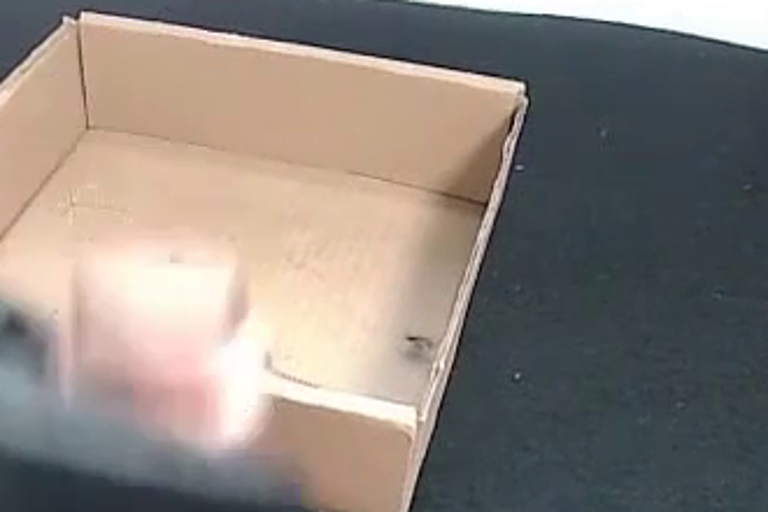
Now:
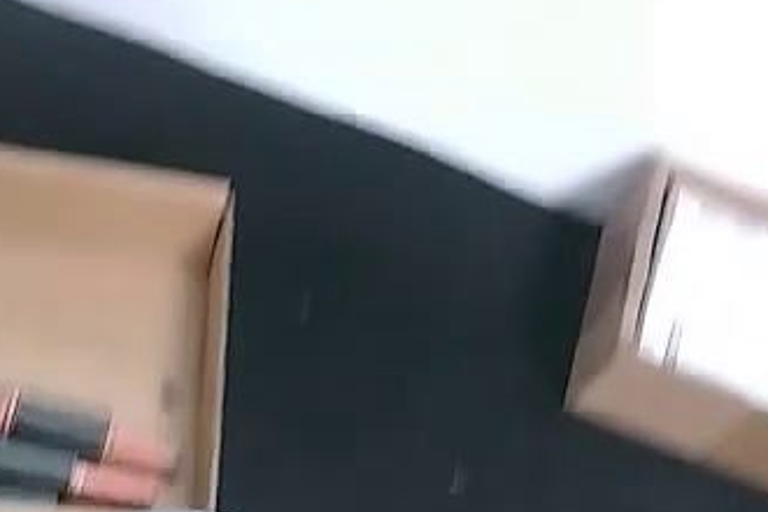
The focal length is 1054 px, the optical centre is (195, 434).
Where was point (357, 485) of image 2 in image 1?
[652, 335]
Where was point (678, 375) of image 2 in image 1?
out of view
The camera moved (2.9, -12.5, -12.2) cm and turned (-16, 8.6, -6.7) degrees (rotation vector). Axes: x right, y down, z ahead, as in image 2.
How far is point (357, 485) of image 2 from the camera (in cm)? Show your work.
Same point in image 1: (652, 335)
Lens distortion: small
Without the rotation = (652, 335) rotated by (16, -8.6, 6.7) degrees = (520, 83)
Parallax in y = 83 − 485 = -402 px
Pixels from centre = 83 − 434 = -351 px
Depth = (focal length × move down − pixels from centre × move ahead) / parallax = (1054 × (-12.5) − (-351) × (-12.2)) / (-402) = (-13175 − 4282.2) / (-402) = -17457.2 / (-402) = 43.4 cm
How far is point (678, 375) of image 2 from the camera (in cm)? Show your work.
Same point in image 1: out of view, so can't triangulate
Depth ≈ 43.4 cm
